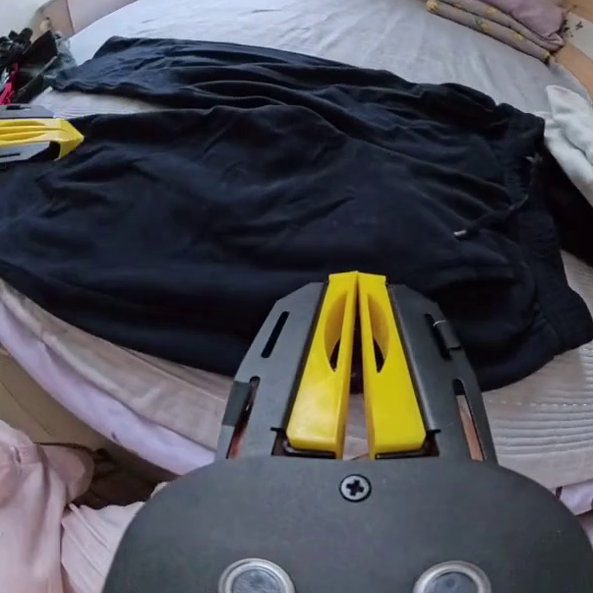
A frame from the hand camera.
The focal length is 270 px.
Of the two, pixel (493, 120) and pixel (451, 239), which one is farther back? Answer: pixel (493, 120)
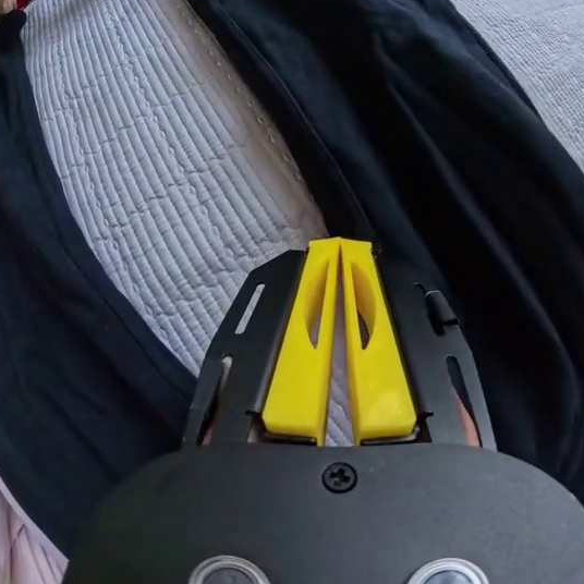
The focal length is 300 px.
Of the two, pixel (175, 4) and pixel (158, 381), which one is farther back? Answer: pixel (175, 4)
